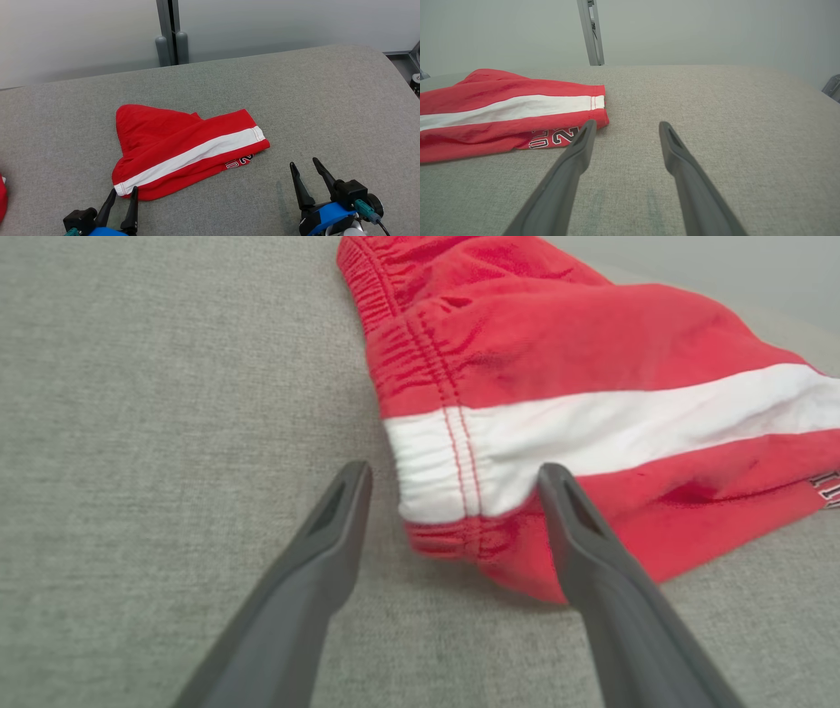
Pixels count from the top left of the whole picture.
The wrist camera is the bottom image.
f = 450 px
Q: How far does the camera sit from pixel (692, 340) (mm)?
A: 175 mm
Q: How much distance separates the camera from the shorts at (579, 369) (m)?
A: 0.128 m
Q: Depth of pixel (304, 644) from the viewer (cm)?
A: 7.2 cm
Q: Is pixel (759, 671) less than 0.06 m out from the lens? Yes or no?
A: No
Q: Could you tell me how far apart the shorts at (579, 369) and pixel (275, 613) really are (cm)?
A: 10.5 cm
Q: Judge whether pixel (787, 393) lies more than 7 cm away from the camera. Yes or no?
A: Yes
